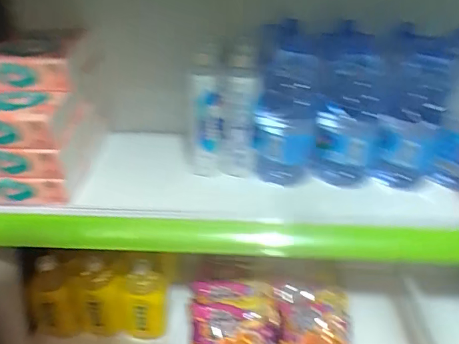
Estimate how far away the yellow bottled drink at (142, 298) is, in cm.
86.7
